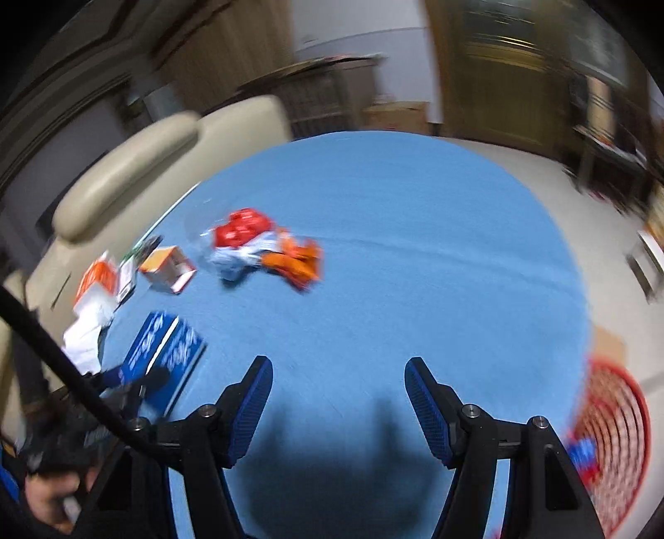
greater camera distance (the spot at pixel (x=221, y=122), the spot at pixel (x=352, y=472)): the spot at pixel (x=221, y=122)
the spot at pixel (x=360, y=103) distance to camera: 65 in
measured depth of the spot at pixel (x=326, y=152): 20 in
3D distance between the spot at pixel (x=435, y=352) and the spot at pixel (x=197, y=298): 11 in
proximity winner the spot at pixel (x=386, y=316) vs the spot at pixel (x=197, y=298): the spot at pixel (x=386, y=316)
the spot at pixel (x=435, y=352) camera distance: 7 in
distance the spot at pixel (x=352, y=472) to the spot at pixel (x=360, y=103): 88 in
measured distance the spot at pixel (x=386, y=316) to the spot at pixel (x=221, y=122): 32 in
